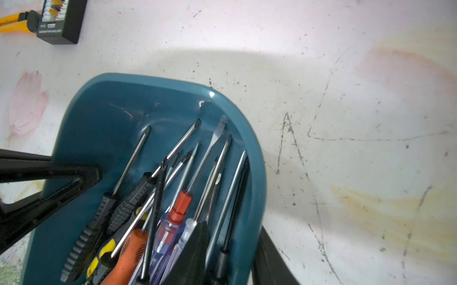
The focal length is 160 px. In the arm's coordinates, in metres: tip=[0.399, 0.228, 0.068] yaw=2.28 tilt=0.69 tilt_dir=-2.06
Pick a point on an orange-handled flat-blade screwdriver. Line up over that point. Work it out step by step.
Orange-handled flat-blade screwdriver: at (132, 250)
Going straight down, the gripper lands at: (240, 213)
Offset right in the image ≈ -0.091 m
Offset up in the image ≈ -0.031 m
Image right, in the arm's axes = (cos(yaw), sin(yaw)) = (cos(2.28), sin(2.28)) = (-0.651, 0.759)
Image up, in the arm's axes = (-sin(yaw), cos(yaw)) = (-0.759, -0.651)
Move = offset right × image right + offset up × image up = -0.091 × (-0.651, 0.759) + (-0.031) × (-0.759, -0.651) = (0.083, -0.049) m
Target = tip + move = (0.399, 0.228) + (0.083, -0.049) = (0.482, 0.179) m
Distance to move = √(0.083² + (-0.049)²) = 0.096 m
Lined up before the move (within 0.02 m)? 0.096 ≥ 0.02, so no
